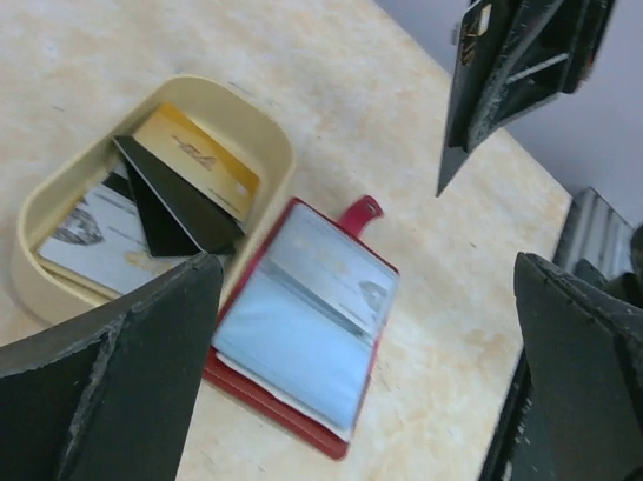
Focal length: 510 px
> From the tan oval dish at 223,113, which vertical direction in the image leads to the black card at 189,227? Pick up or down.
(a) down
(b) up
a
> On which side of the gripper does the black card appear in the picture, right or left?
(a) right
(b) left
b
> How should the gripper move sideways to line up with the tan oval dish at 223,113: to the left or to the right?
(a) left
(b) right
a
